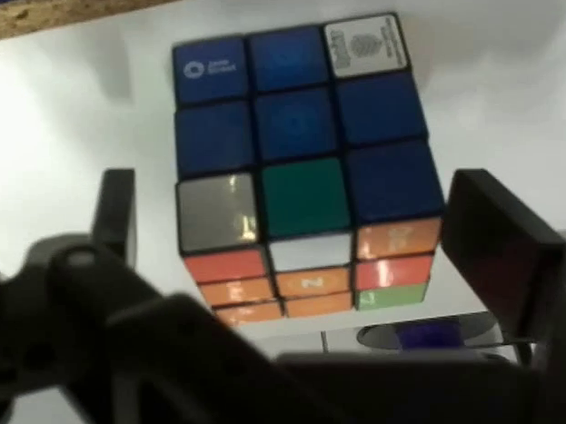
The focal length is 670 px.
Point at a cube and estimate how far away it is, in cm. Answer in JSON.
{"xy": [296, 123], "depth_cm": 16.2}
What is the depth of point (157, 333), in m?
0.090
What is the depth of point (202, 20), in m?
0.174
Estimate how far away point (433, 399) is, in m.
0.087
